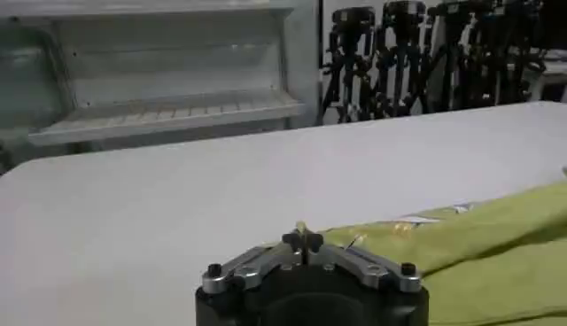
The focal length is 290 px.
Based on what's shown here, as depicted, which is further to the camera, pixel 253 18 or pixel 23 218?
pixel 253 18

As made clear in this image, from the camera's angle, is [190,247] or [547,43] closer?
[190,247]

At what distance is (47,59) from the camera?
3.595 ft

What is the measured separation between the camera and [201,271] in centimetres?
26.0

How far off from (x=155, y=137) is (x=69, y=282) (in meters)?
1.127

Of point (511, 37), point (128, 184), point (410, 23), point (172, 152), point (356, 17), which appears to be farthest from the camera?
point (511, 37)

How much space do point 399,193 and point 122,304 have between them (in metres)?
0.314

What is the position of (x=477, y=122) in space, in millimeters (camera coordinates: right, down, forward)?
(408, -93, 612)

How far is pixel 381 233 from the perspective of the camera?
0.266 metres

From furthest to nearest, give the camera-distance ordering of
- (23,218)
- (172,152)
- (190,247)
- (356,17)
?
(356,17) > (172,152) > (23,218) > (190,247)

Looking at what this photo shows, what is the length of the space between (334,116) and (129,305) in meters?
1.217

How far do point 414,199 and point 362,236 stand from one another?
0.125 meters

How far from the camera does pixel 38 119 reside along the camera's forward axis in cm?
98.3

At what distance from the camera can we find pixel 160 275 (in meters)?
0.259

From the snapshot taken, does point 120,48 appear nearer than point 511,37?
Yes

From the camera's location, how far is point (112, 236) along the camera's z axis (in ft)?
1.030

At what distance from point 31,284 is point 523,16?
1.823m

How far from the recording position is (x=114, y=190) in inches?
16.20

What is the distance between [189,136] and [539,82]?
165.2cm

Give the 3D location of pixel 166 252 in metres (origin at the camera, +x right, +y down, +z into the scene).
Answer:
(-0.115, 0.084, 0.286)

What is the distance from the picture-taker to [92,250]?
294 millimetres

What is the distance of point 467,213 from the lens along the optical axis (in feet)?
0.938

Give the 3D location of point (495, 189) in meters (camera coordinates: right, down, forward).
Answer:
(0.265, 0.028, 0.363)
